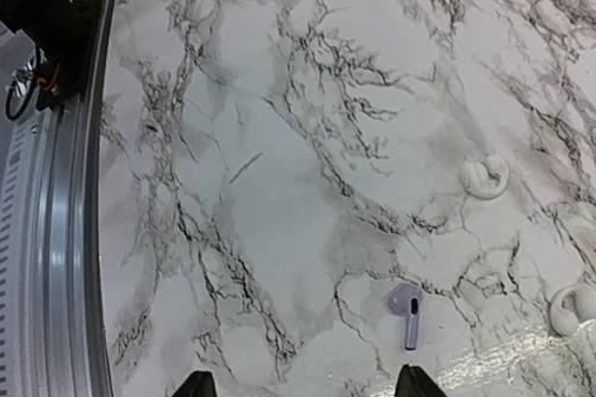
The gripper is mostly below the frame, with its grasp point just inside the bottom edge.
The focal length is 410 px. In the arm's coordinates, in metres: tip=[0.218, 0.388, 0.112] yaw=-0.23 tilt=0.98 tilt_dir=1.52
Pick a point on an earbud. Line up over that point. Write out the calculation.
Earbud: pixel (565, 322)
Spot straight below the gripper: (359, 388)
Offset right in the image ~ 0.106 m
Offset up in the image ~ 0.019 m
Image right, in the arm's axes = (cos(yaw), sin(yaw)) = (cos(-0.23), sin(-0.23)) = (0.974, -0.228)
Image up, in the arm's axes = (-sin(yaw), cos(yaw)) = (0.228, 0.974)
Move = offset right * image right + offset up * image up = 0.106 * (0.974, -0.228) + 0.019 * (0.228, 0.974) = (0.108, -0.006) m
Goal = tip + move = (0.218, 0.388) + (0.108, -0.006) = (0.326, 0.382) m
Distance to move = sqrt(0.108**2 + (-0.006)**2) = 0.108 m
Lined up to begin with (within 0.02 m)? 0.108 >= 0.02, so no
